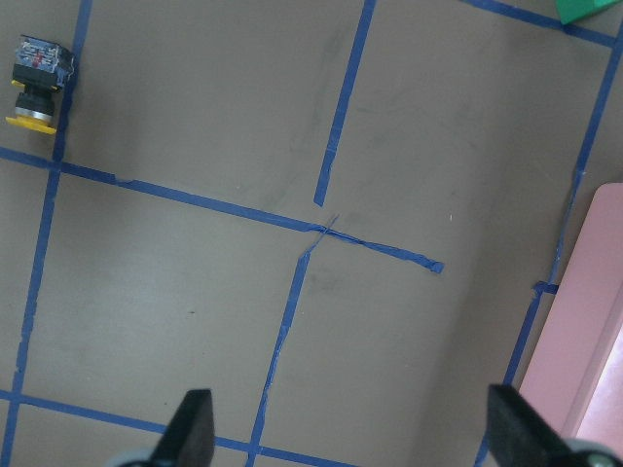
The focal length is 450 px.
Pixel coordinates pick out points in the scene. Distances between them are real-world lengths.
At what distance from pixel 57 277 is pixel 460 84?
0.423 metres

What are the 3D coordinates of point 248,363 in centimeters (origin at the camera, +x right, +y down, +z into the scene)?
(-6.4, 12.8, 45.0)

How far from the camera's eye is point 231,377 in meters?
0.451

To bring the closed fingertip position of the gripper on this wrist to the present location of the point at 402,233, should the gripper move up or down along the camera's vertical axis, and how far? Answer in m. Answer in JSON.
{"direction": "up", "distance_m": 0.060}

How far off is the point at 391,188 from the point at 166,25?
0.827 ft

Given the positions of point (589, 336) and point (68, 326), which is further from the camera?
point (68, 326)

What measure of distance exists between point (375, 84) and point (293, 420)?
0.340 metres

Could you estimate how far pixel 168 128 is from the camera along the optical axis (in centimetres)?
41.6

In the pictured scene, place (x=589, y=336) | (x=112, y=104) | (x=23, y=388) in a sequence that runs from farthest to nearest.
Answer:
1. (x=23, y=388)
2. (x=112, y=104)
3. (x=589, y=336)

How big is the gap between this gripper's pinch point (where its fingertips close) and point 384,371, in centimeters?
31.2

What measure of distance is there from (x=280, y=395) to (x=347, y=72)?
320 mm

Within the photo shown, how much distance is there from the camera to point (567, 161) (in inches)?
17.05

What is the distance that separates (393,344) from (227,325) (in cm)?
16.7

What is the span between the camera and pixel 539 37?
1.364ft

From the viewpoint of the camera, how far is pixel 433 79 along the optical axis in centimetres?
41.8

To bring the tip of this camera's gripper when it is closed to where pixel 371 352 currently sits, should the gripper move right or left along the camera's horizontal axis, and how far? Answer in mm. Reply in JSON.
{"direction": "right", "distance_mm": 47}

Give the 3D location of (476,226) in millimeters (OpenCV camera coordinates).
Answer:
(159, -9, 439)

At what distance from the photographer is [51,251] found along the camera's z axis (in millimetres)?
428

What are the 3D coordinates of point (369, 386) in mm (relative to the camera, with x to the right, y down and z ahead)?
(57, 154, 458)

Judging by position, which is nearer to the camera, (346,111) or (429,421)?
(346,111)

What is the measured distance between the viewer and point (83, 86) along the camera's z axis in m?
0.409

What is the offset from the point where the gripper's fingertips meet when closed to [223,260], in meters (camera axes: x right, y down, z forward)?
(-0.098, -0.034, 0.274)

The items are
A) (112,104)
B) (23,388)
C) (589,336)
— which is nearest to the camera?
(589,336)

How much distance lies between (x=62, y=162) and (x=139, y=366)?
8.18 inches

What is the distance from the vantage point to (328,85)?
41.5 cm

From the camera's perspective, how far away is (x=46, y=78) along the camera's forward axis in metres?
0.381

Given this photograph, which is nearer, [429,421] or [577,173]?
[577,173]
